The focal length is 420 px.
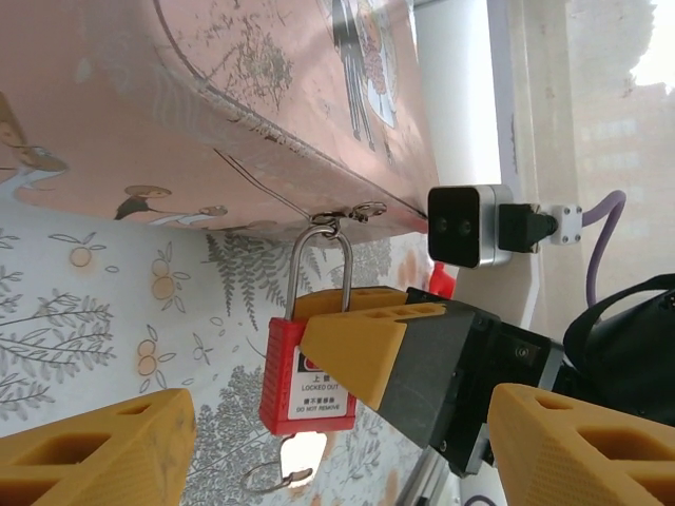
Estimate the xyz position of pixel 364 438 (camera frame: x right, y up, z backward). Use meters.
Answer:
(0.030, -0.178, -0.399)

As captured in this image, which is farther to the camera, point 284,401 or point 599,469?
point 284,401

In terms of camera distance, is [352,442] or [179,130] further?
[352,442]

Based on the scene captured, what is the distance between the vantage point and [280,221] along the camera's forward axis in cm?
18.7

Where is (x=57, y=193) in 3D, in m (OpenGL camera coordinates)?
(-0.083, 0.018, -0.124)

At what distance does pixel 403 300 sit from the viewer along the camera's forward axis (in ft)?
0.680

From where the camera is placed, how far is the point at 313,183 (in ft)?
0.465

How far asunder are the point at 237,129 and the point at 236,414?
0.195m

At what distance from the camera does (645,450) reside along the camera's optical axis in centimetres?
6.7

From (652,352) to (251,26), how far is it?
0.220 metres

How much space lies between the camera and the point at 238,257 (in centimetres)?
25.3

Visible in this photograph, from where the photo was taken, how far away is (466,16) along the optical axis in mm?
686

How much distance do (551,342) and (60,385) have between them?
198 millimetres

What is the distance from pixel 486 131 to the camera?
2.291ft

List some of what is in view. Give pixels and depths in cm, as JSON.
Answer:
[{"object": "box", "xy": [158, 106], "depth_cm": 8.6}, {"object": "padlock", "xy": [308, 386], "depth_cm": 17.0}]

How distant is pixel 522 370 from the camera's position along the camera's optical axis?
176mm

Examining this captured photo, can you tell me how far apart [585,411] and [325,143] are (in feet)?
0.311

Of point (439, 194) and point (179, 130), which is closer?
point (179, 130)
